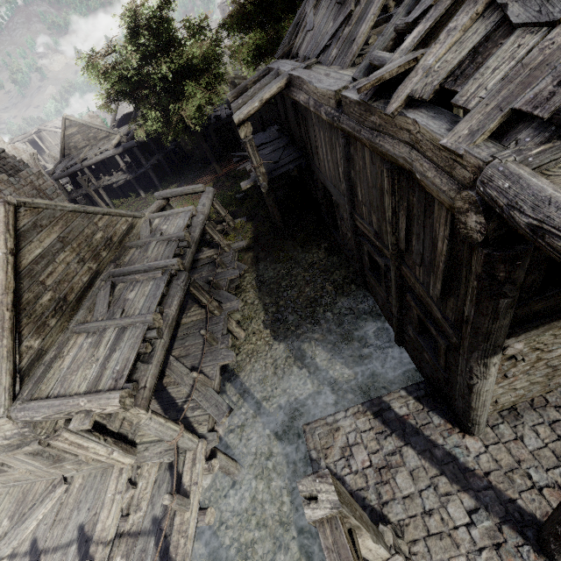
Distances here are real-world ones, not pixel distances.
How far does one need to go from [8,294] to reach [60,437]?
11.5ft

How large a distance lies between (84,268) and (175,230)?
3403 millimetres

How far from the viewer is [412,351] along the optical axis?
24.3 ft

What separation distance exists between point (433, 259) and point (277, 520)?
25.2 feet

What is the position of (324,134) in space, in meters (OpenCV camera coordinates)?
(1.31, -4.31, 8.29)

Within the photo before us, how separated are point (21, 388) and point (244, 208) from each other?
13048mm

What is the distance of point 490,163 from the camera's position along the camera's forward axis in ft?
9.21

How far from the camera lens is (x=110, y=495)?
23.1 ft

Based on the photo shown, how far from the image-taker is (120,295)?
8430mm

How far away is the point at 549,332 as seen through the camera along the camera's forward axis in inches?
185

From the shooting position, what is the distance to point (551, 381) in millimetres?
5871

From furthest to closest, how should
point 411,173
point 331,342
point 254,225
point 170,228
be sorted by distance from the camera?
point 254,225 → point 170,228 → point 331,342 → point 411,173

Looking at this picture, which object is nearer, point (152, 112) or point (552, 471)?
point (552, 471)

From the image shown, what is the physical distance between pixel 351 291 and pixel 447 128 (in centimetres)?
799

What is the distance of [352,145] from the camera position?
6.45 metres

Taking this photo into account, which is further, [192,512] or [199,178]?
[199,178]

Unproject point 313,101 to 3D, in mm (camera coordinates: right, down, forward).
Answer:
(938, -5113, 8000)

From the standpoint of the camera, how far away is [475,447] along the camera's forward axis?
19.3ft

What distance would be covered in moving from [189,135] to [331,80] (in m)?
21.6

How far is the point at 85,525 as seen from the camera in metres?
6.86

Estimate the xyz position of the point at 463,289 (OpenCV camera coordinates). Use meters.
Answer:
(2.72, 0.14, 4.17)

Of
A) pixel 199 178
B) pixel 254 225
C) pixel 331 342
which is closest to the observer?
pixel 331 342

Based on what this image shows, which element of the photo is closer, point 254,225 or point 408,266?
point 408,266
